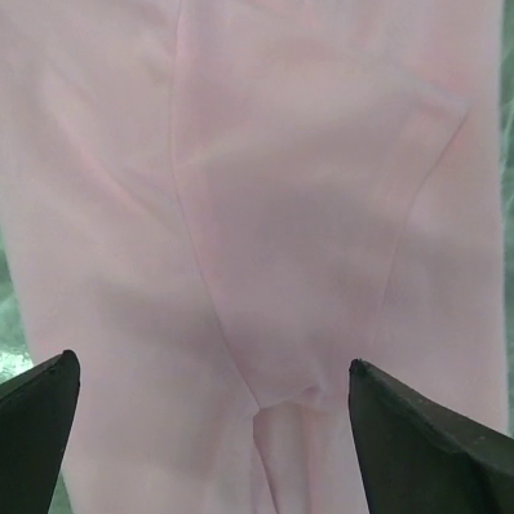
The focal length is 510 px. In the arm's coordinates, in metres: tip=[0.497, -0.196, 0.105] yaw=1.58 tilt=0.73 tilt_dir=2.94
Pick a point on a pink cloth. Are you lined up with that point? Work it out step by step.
Pink cloth: at (247, 190)
Where the gripper would land if lowered vertically: (186, 315)
Error right in the picture ≈ 0.028 m
Error up in the picture ≈ 0.058 m
Picture right, in the arm's axes = (cos(yaw), sin(yaw)) = (cos(1.58), sin(1.58)) = (-0.009, 1.000)
Picture up, in the arm's axes = (-sin(yaw), cos(yaw)) = (-1.000, -0.009)
Move = error right × picture right + error up × picture up = 0.028 × (-0.009, 1.000) + 0.058 × (-1.000, -0.009) = (-0.058, 0.027) m
Target = tip + move = (0.497, -0.196) + (-0.058, 0.027) = (0.439, -0.169) m
Distance to move = √((-0.058)² + 0.027²) = 0.064 m
Lined up (within 0.02 m)? 0.064 ≥ 0.02, so no
